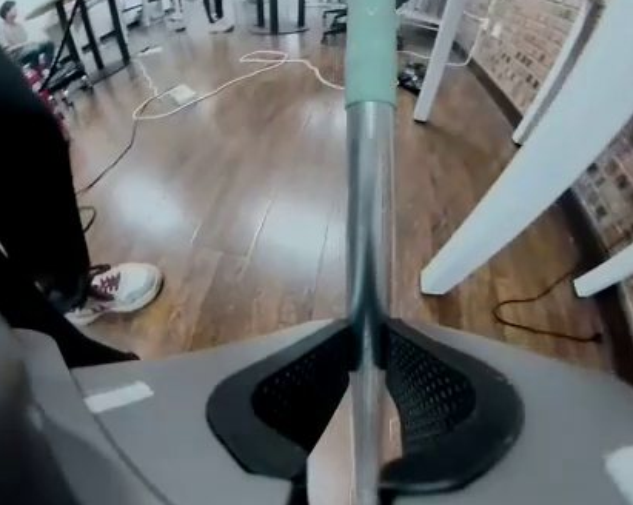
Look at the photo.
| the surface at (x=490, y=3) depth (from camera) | 73.4 cm |
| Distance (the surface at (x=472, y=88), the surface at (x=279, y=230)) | 143.7 cm |
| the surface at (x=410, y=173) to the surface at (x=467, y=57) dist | 164.5 cm |
